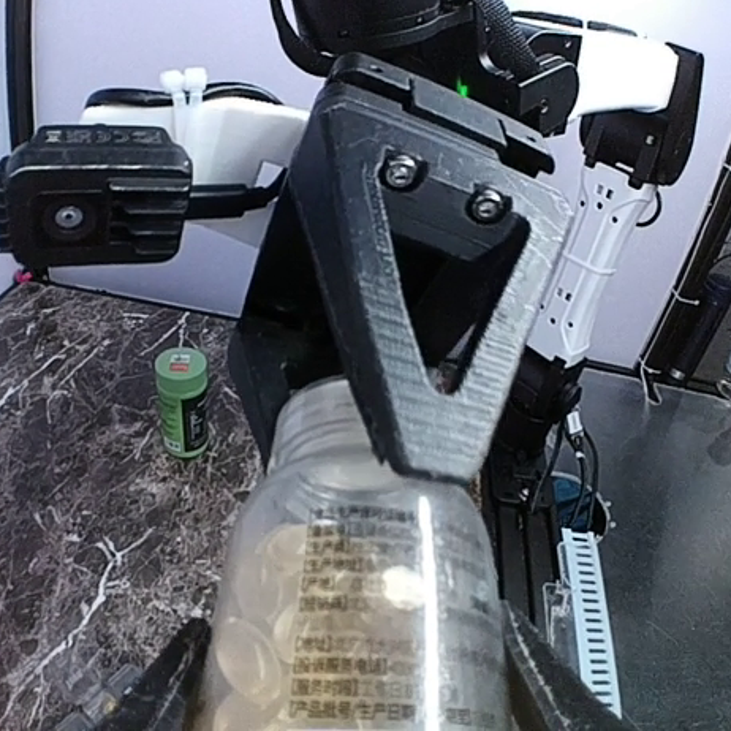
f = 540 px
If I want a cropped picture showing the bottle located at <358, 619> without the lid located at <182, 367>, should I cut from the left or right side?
left
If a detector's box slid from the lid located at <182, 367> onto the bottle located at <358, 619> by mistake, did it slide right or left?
right
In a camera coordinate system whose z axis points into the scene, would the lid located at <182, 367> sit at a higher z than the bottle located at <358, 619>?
yes
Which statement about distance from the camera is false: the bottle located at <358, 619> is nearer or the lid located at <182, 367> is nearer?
the lid is nearer
